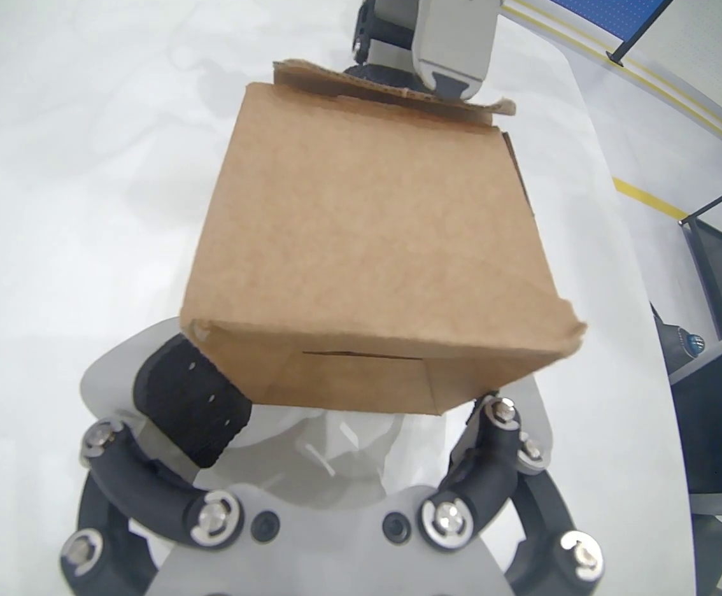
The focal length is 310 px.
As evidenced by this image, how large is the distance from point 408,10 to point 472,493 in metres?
0.178

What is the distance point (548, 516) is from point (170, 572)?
8.2 cm

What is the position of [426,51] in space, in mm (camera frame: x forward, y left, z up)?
(87, -18, 69)

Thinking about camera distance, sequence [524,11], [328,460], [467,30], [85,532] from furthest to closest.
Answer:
[524,11]
[328,460]
[467,30]
[85,532]

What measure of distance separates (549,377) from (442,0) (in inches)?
7.17

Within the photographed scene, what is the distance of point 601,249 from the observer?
0.853 feet

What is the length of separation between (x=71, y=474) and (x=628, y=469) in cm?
27.1

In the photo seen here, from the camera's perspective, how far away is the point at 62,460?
90 millimetres

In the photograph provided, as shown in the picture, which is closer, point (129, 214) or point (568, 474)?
point (129, 214)

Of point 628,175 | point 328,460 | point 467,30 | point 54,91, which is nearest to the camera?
point 467,30

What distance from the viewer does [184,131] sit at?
166mm

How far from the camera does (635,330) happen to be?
231mm

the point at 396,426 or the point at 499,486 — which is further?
the point at 396,426

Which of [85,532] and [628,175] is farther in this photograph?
[628,175]

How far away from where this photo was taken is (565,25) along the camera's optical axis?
2497mm

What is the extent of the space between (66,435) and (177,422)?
0.203ft

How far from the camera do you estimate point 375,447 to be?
0.129 meters

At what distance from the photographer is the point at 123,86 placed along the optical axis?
16.5 centimetres

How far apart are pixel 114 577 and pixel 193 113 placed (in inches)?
8.39

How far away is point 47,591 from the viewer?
72 mm

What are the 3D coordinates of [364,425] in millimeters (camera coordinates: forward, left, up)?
(131, -2, -55)

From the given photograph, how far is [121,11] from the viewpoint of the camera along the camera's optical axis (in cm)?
19.2

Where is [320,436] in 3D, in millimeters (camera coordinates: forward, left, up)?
(124, 17, -58)
